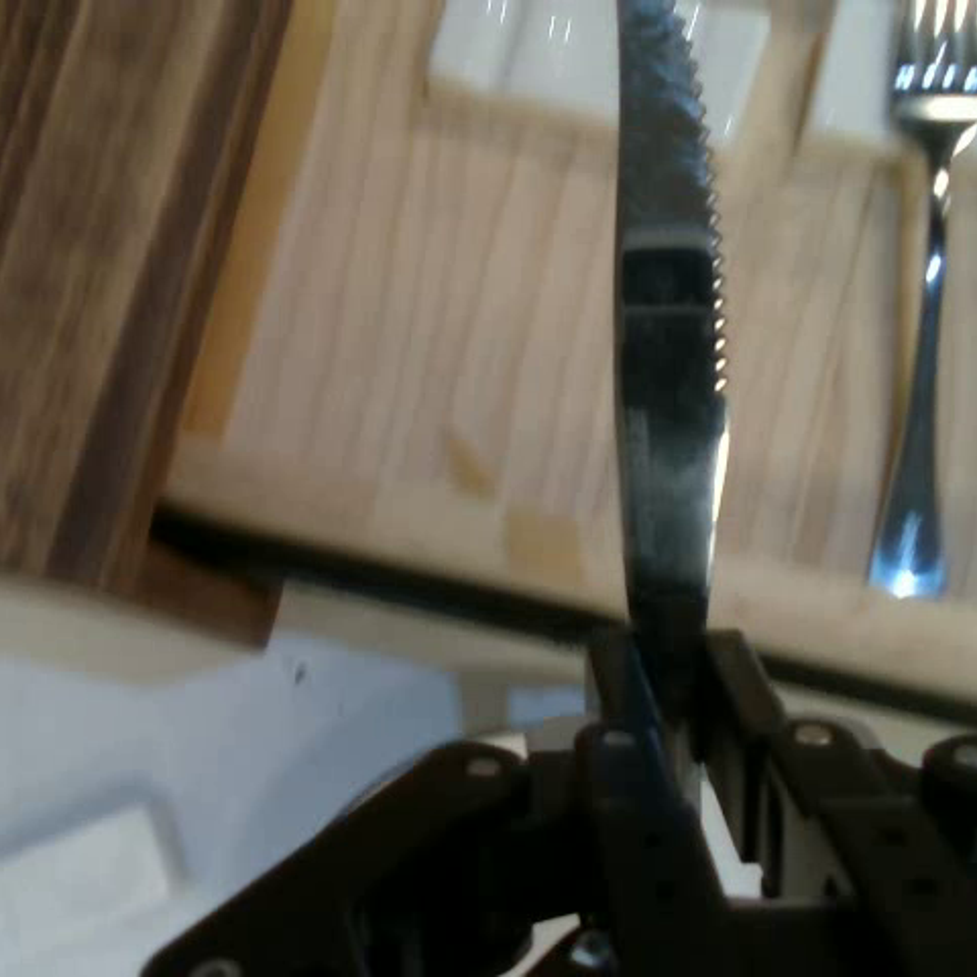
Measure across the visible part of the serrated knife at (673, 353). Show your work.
Real size ≈ 1.4 cm
Opposite edges: (615, 353), (723, 353)
Size in the image = 723 − 615 = 108 px
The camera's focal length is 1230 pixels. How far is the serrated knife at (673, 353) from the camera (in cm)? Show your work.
Depth = focal length × real size ÷ size in the image = 1230 × 1.4 ÷ 108 = 15.9 cm
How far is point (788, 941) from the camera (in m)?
0.103
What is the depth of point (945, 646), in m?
0.281
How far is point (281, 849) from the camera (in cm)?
39.9
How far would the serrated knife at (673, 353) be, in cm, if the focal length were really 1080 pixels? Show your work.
Depth = focal length × real size ÷ size in the image = 1080 × 1.4 ÷ 108 = 14.0 cm
